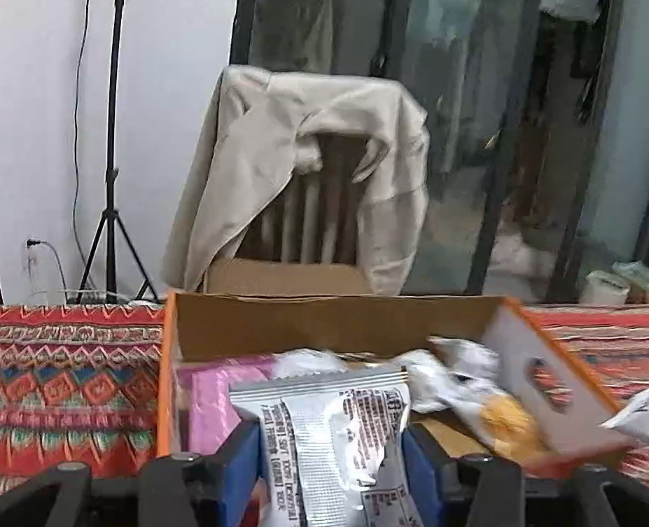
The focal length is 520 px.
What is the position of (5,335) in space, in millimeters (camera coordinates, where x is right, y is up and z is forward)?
(-304, -62, 428)

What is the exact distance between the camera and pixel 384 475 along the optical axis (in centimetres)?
12.7

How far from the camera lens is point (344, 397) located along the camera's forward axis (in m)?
0.143

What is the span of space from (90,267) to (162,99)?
595 millimetres

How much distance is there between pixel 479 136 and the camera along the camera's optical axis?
224.1 centimetres

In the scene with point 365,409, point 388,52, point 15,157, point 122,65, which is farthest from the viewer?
point 388,52

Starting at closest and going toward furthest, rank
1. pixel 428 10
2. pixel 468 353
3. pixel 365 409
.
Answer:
pixel 365 409, pixel 468 353, pixel 428 10

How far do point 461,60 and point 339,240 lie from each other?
4.803 ft

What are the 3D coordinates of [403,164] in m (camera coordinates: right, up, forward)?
(0.177, 0.225, 1.160)

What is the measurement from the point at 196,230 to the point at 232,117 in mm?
253

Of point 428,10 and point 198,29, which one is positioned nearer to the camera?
point 198,29

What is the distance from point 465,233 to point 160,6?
1.538 meters

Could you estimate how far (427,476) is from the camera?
107 mm

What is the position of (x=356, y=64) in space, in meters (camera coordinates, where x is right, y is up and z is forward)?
(0.117, 0.767, 1.908)

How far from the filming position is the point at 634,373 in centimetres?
50.3

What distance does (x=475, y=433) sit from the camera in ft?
1.256

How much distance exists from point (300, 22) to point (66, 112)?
0.926 meters

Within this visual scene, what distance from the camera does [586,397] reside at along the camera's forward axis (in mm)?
360

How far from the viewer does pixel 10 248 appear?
1115mm

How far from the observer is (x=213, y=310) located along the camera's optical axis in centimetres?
42.2

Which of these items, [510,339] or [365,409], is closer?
[365,409]

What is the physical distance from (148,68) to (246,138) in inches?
24.88

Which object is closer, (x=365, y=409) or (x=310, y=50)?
(x=365, y=409)
